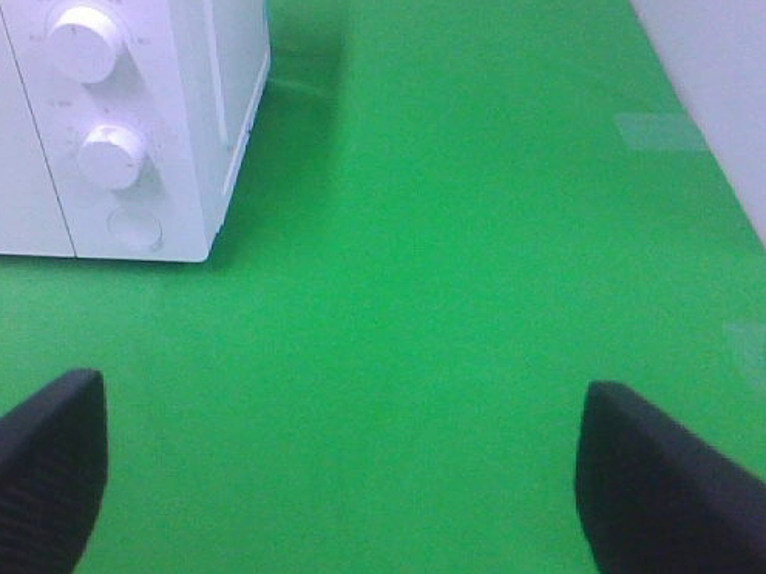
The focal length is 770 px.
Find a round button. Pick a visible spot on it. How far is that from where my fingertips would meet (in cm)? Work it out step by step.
Where the fingertips would meet: at (352, 429), depth ≈ 12.0 cm
Round button: at (84, 36), depth ≈ 40.4 cm
Forward = object depth - fingertip depth = 40.4 - 12.0 = 28.4 cm
Right of the fingertips ≈ -13.9 cm
Down from the fingertips ≈ -13.1 cm
Total distance = sqrt(forward^2 + right^2 + down^2) = sqrt(28.4^2 + (-13.9)^2 + (-13.1)^2) = 34.2 cm
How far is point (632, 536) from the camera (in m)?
0.10
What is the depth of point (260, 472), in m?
0.43
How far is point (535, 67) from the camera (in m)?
0.76
